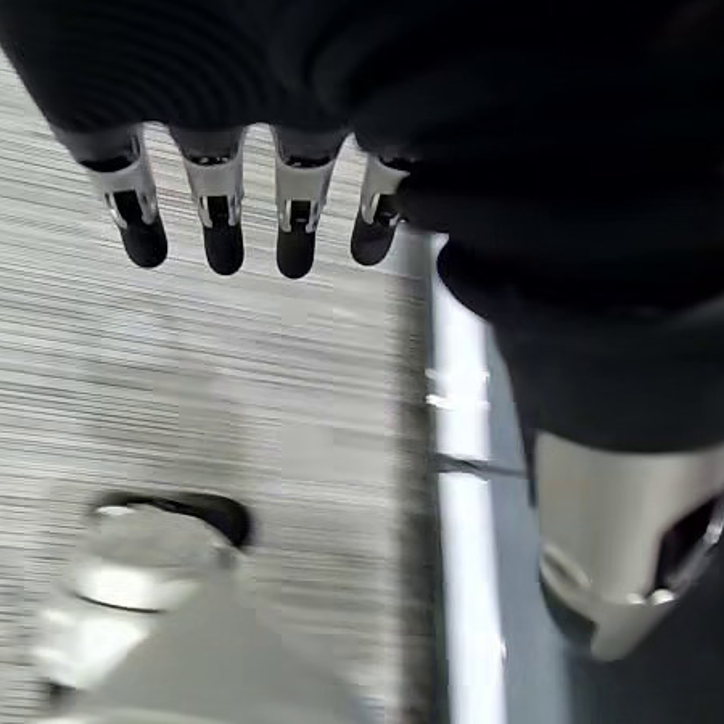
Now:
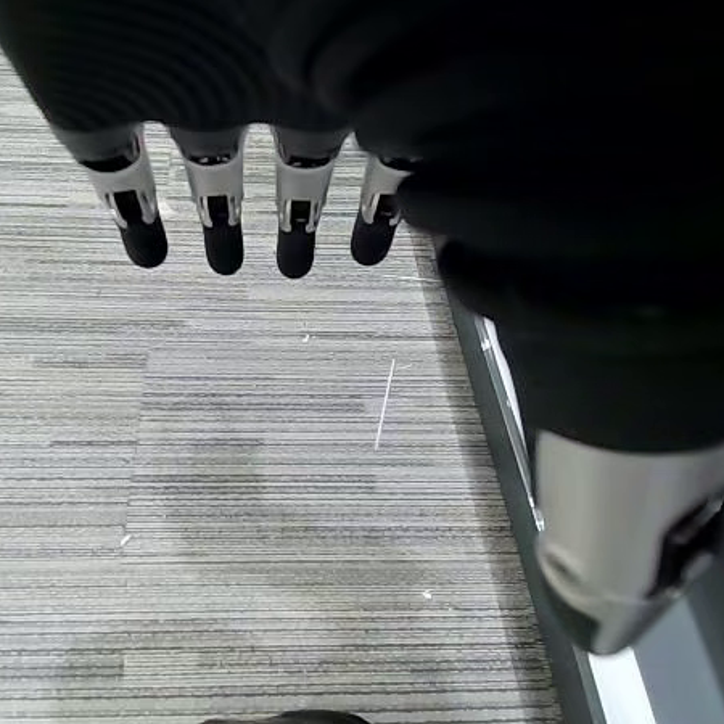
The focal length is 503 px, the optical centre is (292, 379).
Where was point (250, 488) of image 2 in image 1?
hidden
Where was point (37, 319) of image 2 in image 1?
hidden
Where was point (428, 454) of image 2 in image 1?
hidden
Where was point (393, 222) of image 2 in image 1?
on the gripper
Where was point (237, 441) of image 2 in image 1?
hidden
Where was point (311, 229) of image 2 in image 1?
on the gripper
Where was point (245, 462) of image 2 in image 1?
hidden
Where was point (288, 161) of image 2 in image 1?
on the gripper
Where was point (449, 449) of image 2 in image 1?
hidden
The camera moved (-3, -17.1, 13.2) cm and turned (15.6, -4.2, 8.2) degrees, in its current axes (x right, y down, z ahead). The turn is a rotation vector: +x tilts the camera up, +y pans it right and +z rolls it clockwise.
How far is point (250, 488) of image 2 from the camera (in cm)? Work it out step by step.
Match in image 1: hidden, so can't triangulate
Estimated depth ≈ 60.1 cm
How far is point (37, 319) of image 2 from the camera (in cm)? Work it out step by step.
Match in image 1: hidden, so can't triangulate
Estimated depth ≈ 70.8 cm
